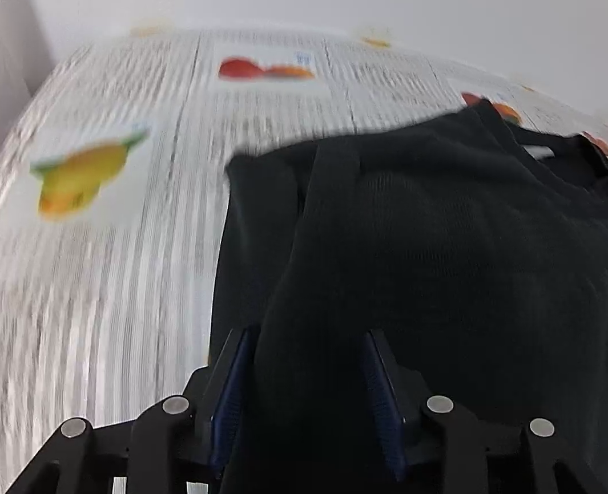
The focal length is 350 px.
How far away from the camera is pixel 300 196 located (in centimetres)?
16.8

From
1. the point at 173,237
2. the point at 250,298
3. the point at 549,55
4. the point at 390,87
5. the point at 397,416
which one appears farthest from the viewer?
the point at 549,55

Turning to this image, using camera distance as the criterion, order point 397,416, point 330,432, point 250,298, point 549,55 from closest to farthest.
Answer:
point 397,416 < point 330,432 < point 250,298 < point 549,55

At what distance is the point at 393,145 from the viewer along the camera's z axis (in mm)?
198

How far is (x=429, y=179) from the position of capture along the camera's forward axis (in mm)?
192

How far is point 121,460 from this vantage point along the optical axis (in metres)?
0.061

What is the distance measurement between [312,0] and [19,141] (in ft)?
1.022

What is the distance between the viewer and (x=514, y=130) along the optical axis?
265 mm

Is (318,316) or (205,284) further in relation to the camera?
(205,284)

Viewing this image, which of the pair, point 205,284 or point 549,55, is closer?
point 205,284

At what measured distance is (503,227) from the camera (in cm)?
17.8

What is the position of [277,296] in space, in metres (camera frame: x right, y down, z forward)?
(-0.010, 0.019, 0.129)

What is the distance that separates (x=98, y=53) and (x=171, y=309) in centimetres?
29.3

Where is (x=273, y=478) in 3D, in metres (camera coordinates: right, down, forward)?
(-0.010, 0.076, 0.097)

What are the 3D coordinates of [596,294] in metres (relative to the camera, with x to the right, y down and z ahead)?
(0.180, 0.029, 0.159)

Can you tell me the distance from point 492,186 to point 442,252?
0.079 meters

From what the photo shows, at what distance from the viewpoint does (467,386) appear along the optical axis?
132 mm

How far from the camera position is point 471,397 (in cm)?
12.9

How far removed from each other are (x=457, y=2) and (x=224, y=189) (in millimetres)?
364

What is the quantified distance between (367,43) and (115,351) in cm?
38.4

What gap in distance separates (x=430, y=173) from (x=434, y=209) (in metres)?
0.031

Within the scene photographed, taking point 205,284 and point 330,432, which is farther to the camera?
point 205,284

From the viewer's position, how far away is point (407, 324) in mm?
142
